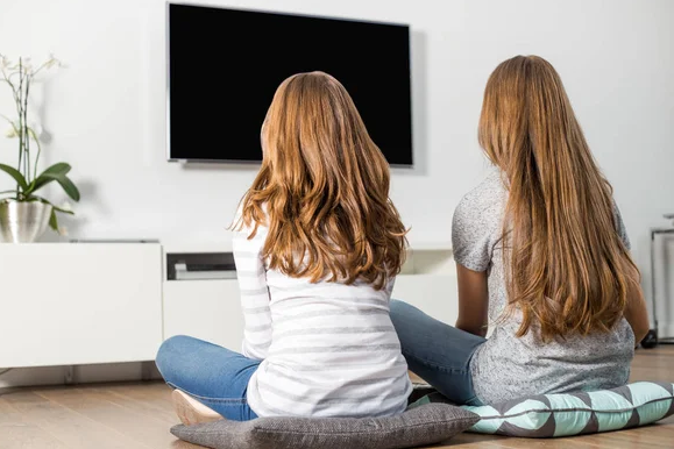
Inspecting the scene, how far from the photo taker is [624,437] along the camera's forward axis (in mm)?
2032

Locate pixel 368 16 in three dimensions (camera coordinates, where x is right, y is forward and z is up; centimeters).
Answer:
(15, 439, 101)

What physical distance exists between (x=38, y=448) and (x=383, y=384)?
86 centimetres

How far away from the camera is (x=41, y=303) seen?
339 centimetres

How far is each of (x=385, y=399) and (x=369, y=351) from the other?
13 centimetres

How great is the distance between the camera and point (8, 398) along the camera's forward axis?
130 inches

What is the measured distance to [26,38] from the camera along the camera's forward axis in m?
3.76

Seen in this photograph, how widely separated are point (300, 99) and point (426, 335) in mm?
709

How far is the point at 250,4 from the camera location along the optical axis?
415 cm

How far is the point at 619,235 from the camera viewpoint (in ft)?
6.88

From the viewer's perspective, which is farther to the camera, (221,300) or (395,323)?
(221,300)

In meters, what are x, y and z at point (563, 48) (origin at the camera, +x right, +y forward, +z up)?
(1.23, 4.88, 0.96)

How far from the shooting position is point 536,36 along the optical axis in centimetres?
480

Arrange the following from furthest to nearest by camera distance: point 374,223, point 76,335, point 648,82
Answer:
point 648,82 → point 76,335 → point 374,223

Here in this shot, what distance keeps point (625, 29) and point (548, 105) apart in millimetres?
3353

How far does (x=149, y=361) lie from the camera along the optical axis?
391cm

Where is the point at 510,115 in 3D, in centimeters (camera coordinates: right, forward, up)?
(40, 207, 25)

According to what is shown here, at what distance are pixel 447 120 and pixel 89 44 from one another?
1.78 meters

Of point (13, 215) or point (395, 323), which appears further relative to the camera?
point (13, 215)

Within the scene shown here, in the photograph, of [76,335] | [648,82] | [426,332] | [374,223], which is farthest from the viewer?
[648,82]

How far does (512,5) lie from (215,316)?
235cm

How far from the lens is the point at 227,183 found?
4077mm

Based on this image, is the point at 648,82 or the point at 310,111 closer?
the point at 310,111
